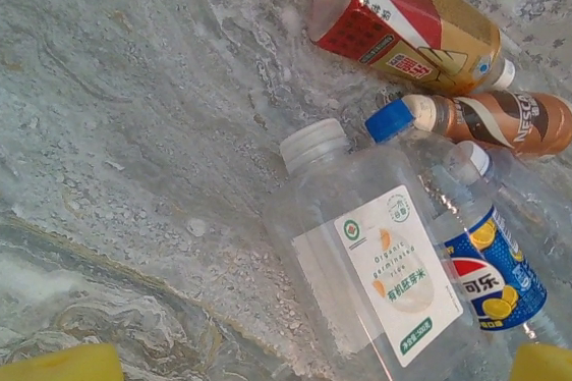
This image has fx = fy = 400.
In the camera view, is neither 'the gripper is left of the blue cap near (393, 118)' nor 'the blue cap near (393, 118) is right of the gripper' false? Return JSON.
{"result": "yes"}
Suppose the left side of the image were blacked out. Would the blue cap near (393, 118) be hidden? Return JSON.
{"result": "no"}
